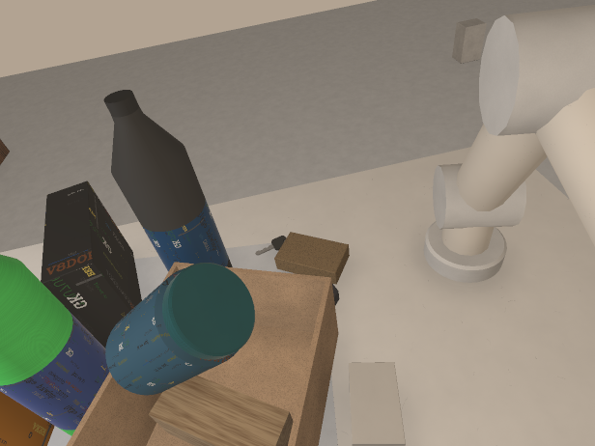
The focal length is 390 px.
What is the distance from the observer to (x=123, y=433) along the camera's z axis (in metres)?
0.405

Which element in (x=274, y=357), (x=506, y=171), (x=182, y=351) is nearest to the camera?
(x=182, y=351)

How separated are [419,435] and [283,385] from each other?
162mm

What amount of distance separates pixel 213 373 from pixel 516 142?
428 millimetres

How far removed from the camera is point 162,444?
1.455ft

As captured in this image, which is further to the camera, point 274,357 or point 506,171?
point 274,357

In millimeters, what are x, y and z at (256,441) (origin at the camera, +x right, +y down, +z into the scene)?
(-40, 214, 378)

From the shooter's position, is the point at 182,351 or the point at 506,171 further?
the point at 506,171

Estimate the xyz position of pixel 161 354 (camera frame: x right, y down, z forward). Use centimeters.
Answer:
(-11.0, 10.7, 31.4)

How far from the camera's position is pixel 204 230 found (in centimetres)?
50.9

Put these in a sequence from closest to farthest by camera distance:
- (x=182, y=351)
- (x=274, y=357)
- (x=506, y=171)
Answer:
(x=182, y=351), (x=506, y=171), (x=274, y=357)

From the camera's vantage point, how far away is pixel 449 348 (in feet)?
1.580

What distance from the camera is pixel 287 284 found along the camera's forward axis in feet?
1.491

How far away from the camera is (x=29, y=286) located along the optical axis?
1.124 ft

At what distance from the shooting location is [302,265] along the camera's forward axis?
1.894ft

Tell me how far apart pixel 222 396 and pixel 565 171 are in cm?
37.7

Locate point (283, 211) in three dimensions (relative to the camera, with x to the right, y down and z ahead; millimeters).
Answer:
(-26, -20, 713)

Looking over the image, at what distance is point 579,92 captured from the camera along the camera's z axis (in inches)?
9.87

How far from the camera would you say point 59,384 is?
1.252 feet

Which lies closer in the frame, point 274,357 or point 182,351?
point 182,351

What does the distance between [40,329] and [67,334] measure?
34 mm

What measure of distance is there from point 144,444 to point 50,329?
0.182m

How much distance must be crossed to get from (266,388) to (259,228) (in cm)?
29.1
